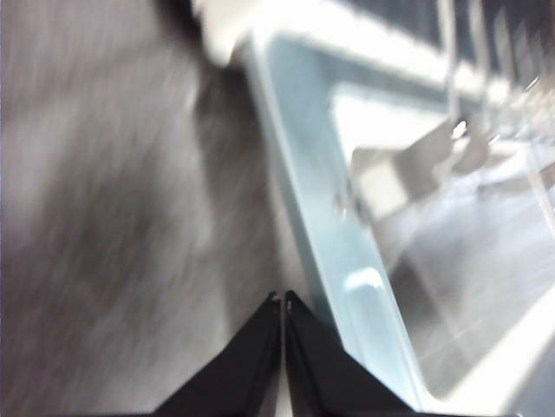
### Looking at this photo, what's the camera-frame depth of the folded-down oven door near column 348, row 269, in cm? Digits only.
16.7

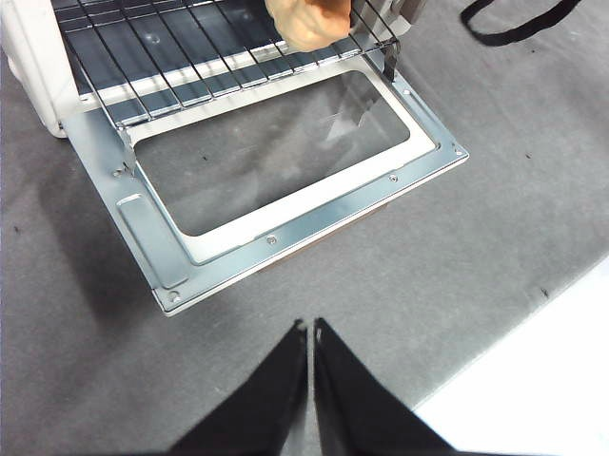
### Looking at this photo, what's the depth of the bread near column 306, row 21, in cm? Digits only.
31.9

